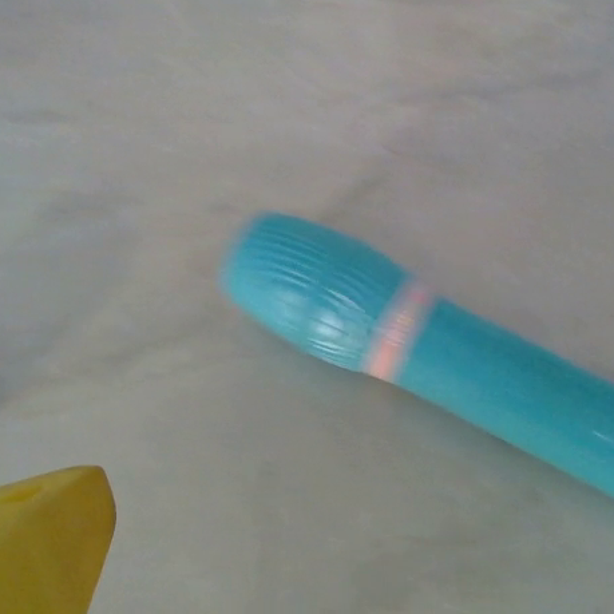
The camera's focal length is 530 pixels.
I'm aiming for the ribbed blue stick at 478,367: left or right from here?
Right.

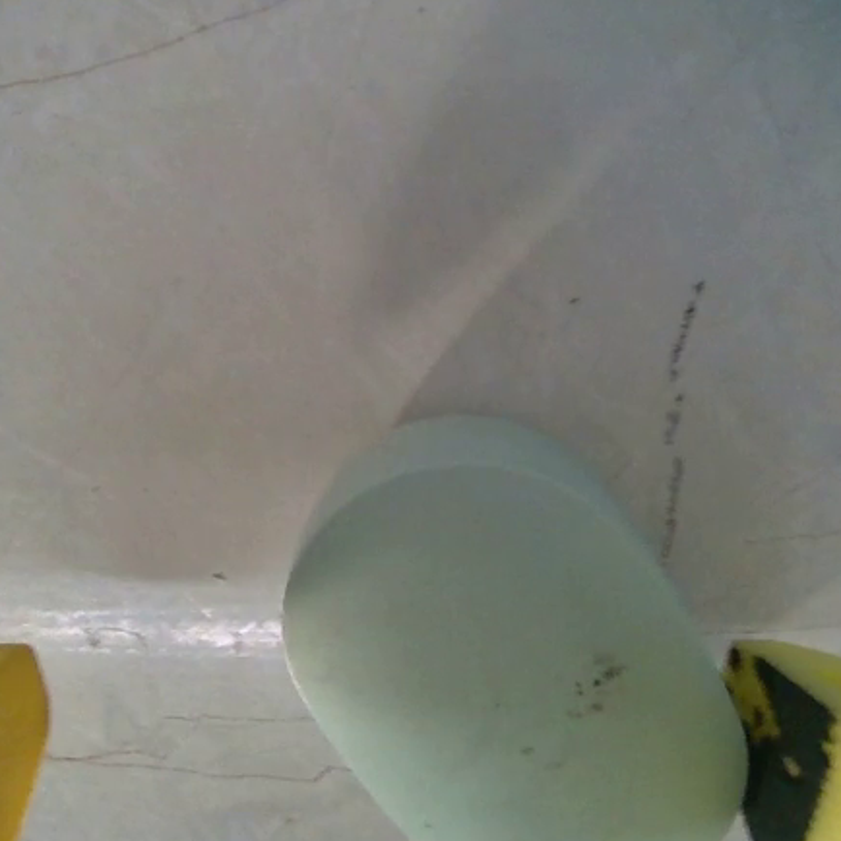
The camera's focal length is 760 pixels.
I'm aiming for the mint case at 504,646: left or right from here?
Right.

